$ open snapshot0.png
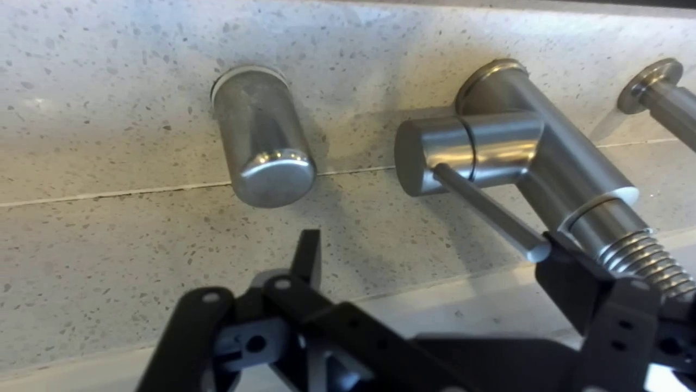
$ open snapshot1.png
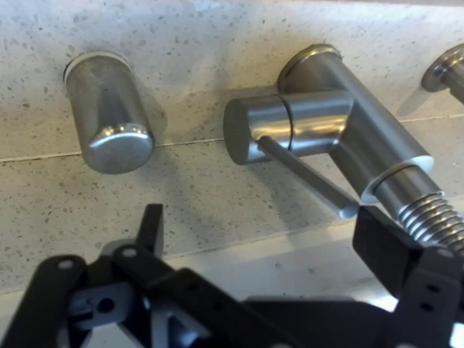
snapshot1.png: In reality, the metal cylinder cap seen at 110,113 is 4.0 centimetres wide.
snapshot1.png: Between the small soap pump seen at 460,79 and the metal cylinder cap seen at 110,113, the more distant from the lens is the small soap pump.
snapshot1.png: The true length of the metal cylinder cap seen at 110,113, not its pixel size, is 7.9 centimetres.
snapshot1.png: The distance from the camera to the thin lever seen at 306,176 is 18.5 centimetres.
